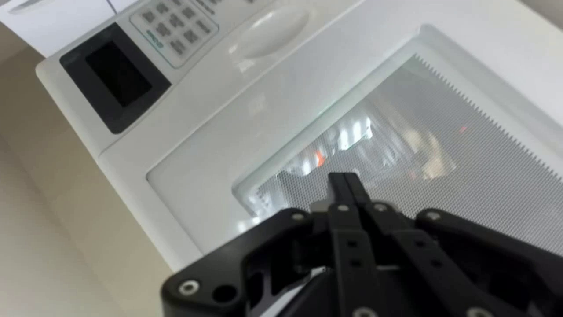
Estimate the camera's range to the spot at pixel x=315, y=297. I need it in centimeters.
8.4 centimetres
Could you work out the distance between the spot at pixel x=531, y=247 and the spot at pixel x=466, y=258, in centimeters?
1.9 centimetres
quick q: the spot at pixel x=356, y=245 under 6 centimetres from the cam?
No
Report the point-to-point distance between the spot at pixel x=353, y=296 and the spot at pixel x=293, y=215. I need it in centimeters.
4.8 centimetres
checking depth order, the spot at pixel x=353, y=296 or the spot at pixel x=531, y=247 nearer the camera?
The spot at pixel x=353, y=296
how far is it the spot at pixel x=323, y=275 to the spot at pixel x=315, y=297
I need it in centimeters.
1.0 centimetres
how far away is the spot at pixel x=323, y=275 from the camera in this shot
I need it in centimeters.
9.3 centimetres
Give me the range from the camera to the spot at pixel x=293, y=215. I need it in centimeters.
11.8 centimetres
